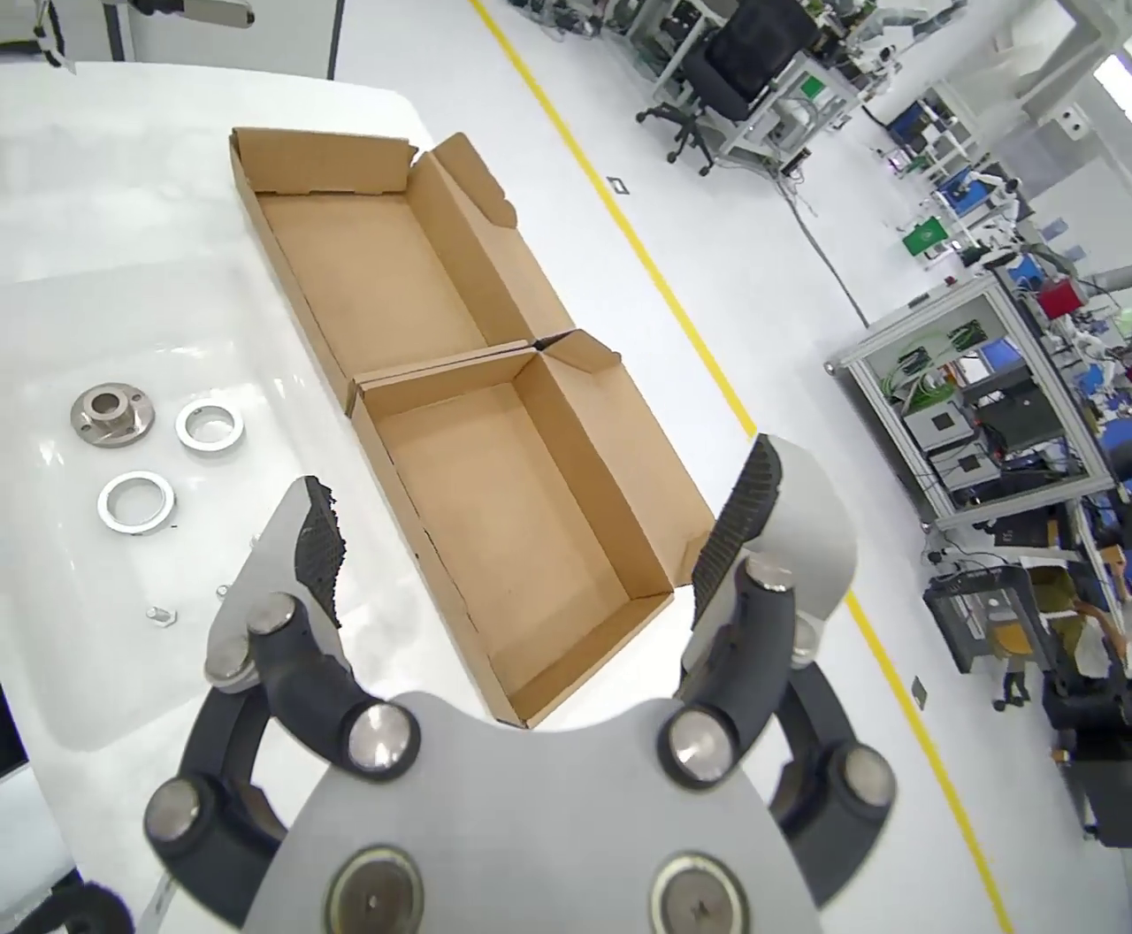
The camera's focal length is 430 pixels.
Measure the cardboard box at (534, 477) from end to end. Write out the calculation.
Actual size ≈ 32.9 cm
Edge pixels: (476, 355), (618, 650)
Size in pixels = √((618 − 476)² + (650 − 355)²) = 327 px
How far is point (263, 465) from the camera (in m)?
0.379
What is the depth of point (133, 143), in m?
0.431
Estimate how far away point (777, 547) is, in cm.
8.4
